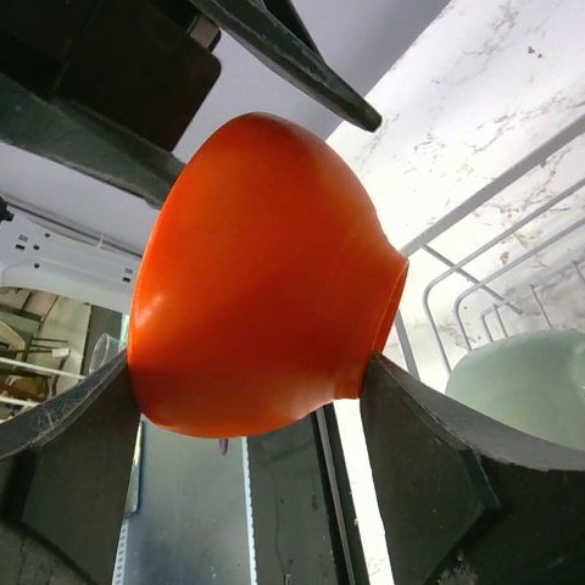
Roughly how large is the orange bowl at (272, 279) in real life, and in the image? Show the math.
True span ≈ 9.4 cm
Opposite edges: (216, 437), (320, 139)
Span in pixels = √((320 − 216)² + (437 − 139)²) = 316 px
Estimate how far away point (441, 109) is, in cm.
50.7
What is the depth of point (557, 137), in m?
0.257
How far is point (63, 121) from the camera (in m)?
0.128
